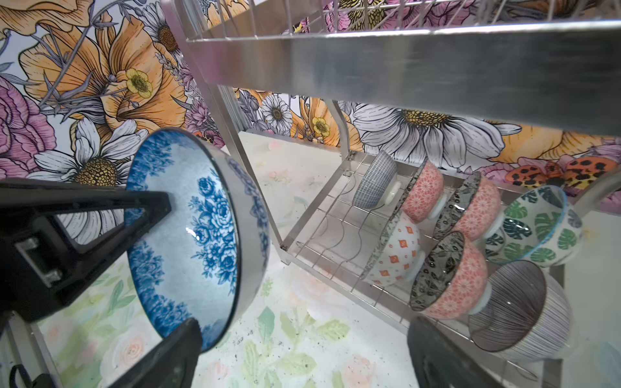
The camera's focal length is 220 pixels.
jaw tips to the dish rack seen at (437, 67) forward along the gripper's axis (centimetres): 4.1
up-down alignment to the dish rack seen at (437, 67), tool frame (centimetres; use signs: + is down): -9.5
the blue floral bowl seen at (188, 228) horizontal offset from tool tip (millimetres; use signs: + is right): -90
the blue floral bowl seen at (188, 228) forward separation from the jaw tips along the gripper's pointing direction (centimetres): 8.5
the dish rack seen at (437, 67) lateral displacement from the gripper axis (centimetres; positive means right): +5.6
